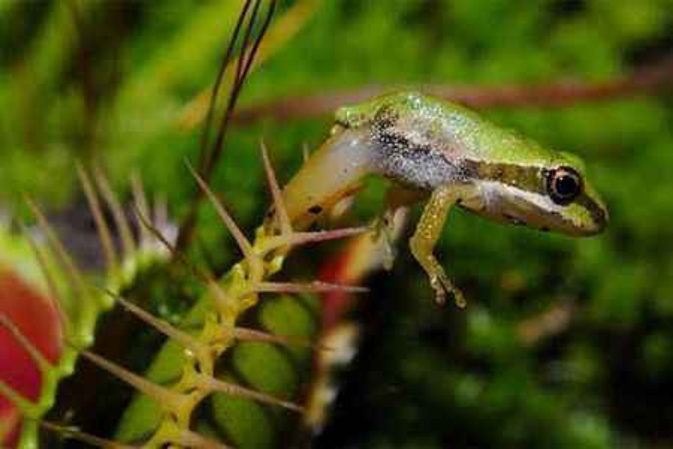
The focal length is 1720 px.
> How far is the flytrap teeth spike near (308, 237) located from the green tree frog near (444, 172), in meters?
0.011 meters
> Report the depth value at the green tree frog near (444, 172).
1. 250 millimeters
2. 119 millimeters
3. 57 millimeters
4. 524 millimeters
2. 119 millimeters
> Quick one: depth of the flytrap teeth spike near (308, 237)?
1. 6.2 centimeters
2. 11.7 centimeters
2. 11.7 centimeters
